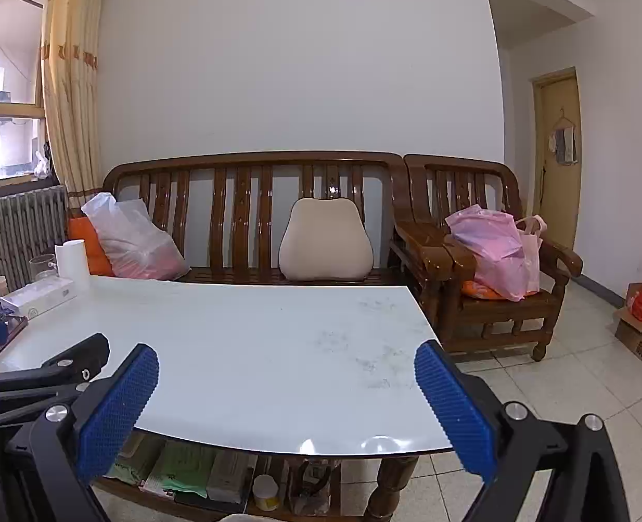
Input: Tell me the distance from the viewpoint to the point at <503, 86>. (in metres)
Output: 2.80 m
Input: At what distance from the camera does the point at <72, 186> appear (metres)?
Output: 1.23 m
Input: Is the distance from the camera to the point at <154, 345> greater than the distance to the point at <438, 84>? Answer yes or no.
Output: no
